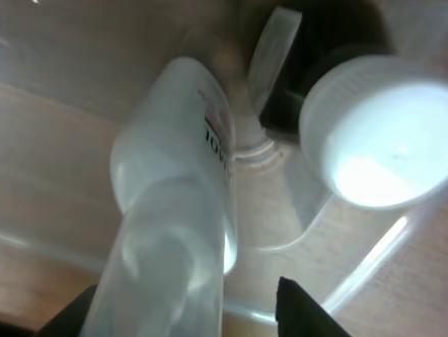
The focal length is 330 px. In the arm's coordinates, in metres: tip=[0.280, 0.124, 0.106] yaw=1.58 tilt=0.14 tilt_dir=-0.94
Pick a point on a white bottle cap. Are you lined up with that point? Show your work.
White bottle cap: pixel (388, 120)
Going straight down, the gripper lands at: (200, 144)
Offset right in the picture ≈ 0.041 m
Offset up in the picture ≈ 0.057 m
Picture right, in the arm's axes = (cos(yaw), sin(yaw)) = (cos(1.58), sin(1.58)) = (-0.009, 1.000)
Picture up, in the arm's axes = (-sin(yaw), cos(yaw)) = (-1.000, -0.009)
Move = offset right * picture right + offset up * picture up = 0.041 * (-0.009, 1.000) + 0.057 * (-1.000, -0.009) = (-0.057, 0.040) m
Target = tip + move = (0.280, 0.124) + (-0.057, 0.040) = (0.223, 0.164) m
Distance to move = sqrt((-0.057)^2 + 0.040^2) = 0.070 m
Lined up (within 0.02 m)? 0.070 >= 0.02, so no
